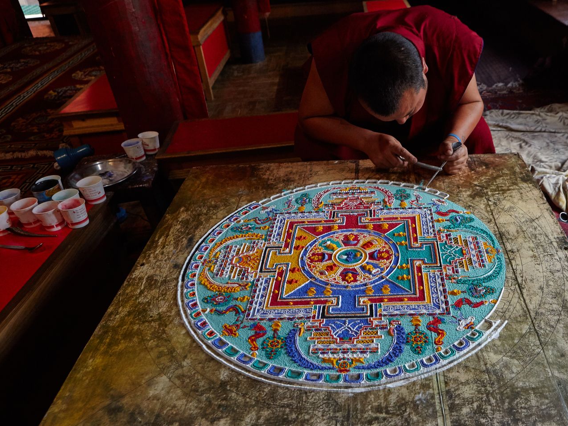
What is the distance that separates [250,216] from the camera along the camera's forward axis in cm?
162

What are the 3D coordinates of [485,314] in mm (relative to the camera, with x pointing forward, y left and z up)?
(1106, -480, -243)

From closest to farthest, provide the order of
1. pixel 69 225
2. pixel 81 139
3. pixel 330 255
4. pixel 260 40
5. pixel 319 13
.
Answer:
pixel 330 255 < pixel 69 225 < pixel 81 139 < pixel 260 40 < pixel 319 13

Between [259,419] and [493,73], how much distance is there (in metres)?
4.57

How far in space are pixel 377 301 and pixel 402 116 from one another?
67cm

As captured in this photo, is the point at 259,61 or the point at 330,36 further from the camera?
the point at 259,61

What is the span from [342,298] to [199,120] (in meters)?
2.06

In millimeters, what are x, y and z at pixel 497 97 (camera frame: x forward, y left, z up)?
(3967, -1825, 985)

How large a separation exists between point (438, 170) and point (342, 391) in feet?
3.28

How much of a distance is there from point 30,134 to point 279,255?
4101mm

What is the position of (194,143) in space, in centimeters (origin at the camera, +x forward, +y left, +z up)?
(262, 51, 39)

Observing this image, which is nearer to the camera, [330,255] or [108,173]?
[330,255]

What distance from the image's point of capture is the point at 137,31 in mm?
2622

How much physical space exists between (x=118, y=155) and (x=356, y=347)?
194cm

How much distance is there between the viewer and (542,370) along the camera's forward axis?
960mm

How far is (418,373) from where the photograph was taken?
991 mm

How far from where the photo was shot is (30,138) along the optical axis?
14.6 feet

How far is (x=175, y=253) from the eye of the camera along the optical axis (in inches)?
57.9

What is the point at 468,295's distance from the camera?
3.84 ft

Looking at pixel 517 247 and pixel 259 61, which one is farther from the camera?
pixel 259 61

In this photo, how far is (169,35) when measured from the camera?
294 cm

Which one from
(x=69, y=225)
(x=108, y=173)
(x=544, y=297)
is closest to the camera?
(x=544, y=297)

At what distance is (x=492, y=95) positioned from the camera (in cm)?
403
